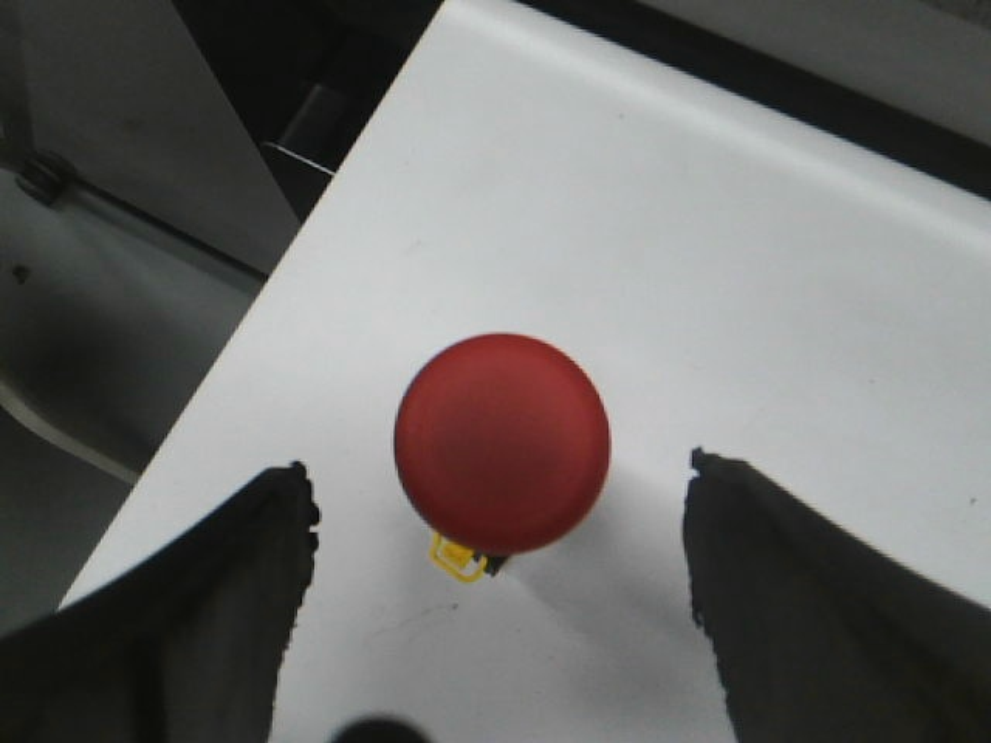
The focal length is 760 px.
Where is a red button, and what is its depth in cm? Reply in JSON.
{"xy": [500, 424], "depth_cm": 13.2}
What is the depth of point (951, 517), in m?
0.200
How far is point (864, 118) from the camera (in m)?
0.233
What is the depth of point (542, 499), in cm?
12.9
